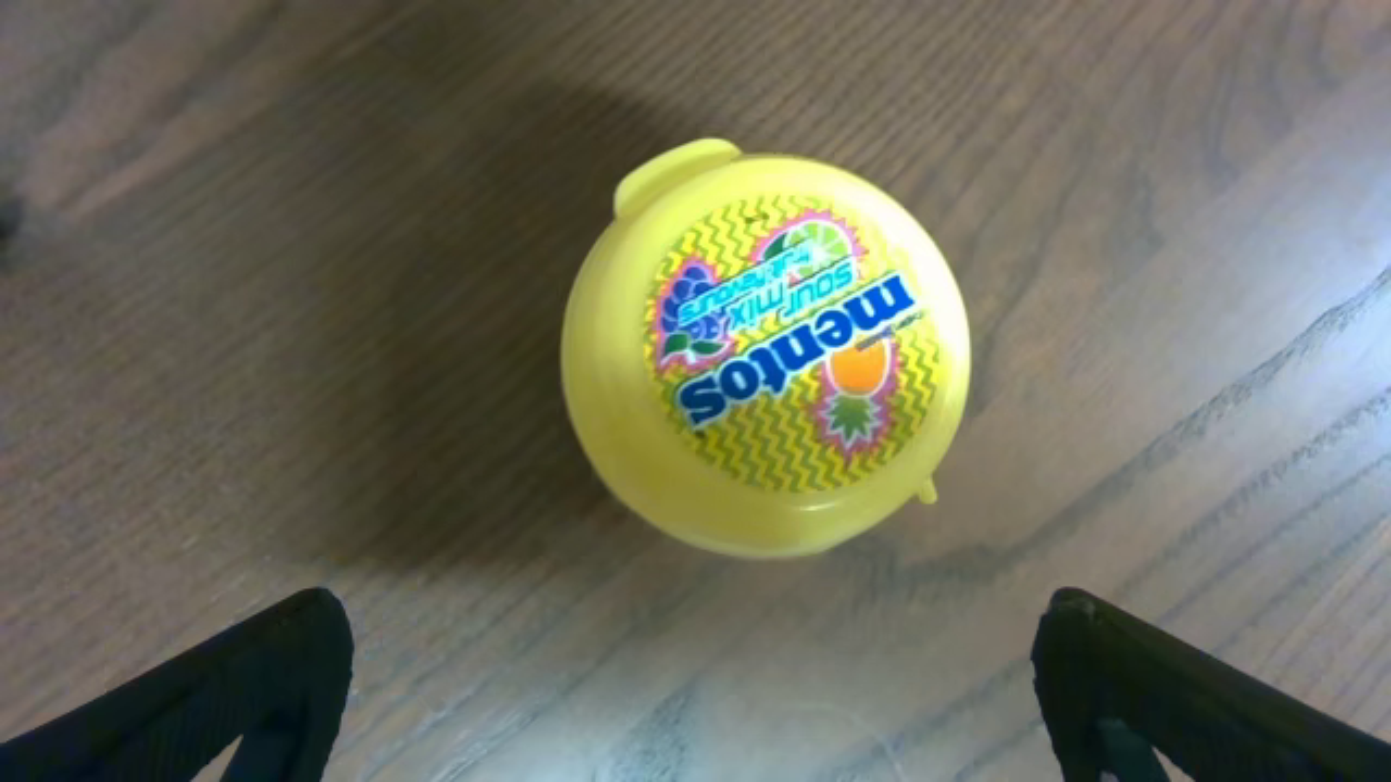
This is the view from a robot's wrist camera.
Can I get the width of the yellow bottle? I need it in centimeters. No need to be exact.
5
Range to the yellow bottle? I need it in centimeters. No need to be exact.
9
